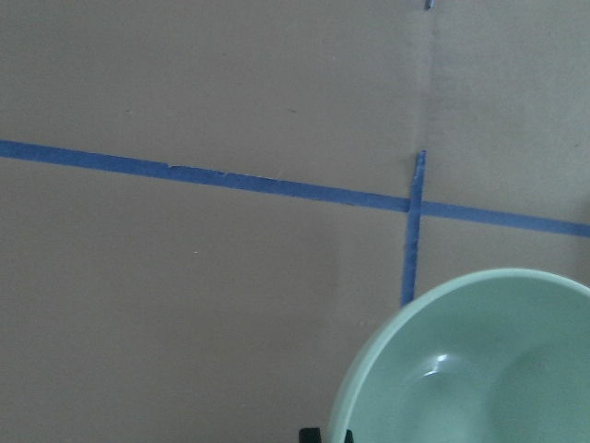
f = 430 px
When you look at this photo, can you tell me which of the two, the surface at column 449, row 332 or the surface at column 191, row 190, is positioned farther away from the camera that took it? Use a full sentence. When the surface at column 449, row 332 and the surface at column 191, row 190 are compared by camera distance, the farther is the surface at column 191, row 190.
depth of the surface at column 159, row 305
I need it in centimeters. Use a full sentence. From the viewpoint of this photo, the surface at column 159, row 305 is 25.9 cm away.
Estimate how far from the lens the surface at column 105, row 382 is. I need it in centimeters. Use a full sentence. The distance from the camera to the surface at column 105, row 382 is 25.0 cm.
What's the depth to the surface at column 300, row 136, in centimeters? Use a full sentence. From where the picture was taken, the surface at column 300, row 136 is about 28.8 cm away.
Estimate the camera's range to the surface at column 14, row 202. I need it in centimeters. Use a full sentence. The depth of the surface at column 14, row 202 is 24.7 cm.
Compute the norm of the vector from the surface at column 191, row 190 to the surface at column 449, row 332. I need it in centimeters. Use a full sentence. The direct distance between the surface at column 191, row 190 and the surface at column 449, row 332 works out to 17.0 cm.
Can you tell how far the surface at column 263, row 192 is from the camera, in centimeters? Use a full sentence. Relative to the camera, the surface at column 263, row 192 sits at a depth of 27.9 cm.
